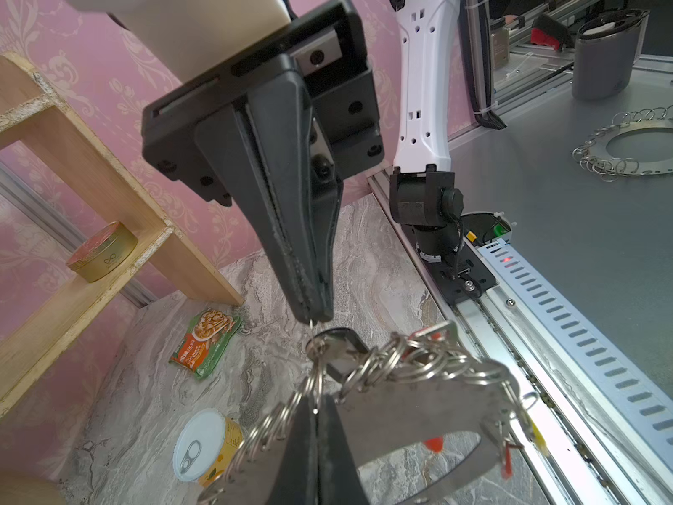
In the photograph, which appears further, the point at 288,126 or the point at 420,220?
the point at 420,220

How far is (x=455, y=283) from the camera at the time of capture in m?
0.42

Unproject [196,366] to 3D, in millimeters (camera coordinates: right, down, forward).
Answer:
(-256, 194, 503)

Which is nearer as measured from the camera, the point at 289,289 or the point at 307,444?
the point at 307,444

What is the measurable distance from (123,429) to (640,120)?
1.01 m

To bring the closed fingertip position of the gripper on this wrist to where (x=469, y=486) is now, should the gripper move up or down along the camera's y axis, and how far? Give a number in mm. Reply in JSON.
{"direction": "down", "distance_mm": 156}

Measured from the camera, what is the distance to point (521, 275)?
397mm

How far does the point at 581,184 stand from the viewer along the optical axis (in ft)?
1.50

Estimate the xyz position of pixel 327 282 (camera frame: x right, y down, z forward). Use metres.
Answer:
(-0.004, 0.010, 0.106)

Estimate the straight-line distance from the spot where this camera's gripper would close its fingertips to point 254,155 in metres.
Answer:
0.09

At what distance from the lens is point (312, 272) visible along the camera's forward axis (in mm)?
95

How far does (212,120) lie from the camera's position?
0.333 ft

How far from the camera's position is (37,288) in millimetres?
569

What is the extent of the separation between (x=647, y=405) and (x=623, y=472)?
0.06 meters

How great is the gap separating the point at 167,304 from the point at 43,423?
0.30m

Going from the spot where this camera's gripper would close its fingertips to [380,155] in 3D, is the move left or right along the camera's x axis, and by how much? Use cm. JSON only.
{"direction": "right", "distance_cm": 3.0}

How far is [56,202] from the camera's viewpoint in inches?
24.52

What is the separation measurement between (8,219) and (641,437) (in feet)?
3.39

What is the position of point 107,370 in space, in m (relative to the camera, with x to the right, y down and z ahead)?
(-0.551, 0.263, 0.648)

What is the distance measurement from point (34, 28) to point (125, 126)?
0.18 m

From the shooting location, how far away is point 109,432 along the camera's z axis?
0.50m

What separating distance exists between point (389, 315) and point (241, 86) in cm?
38.2

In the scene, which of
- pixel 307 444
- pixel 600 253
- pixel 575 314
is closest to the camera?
pixel 307 444

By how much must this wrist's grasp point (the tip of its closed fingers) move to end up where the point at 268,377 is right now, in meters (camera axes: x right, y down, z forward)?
(-0.101, 0.135, 0.350)

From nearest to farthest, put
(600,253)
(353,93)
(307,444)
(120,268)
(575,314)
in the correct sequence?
(307,444)
(353,93)
(575,314)
(600,253)
(120,268)

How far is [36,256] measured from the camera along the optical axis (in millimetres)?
588

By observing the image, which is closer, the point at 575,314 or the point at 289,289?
the point at 289,289
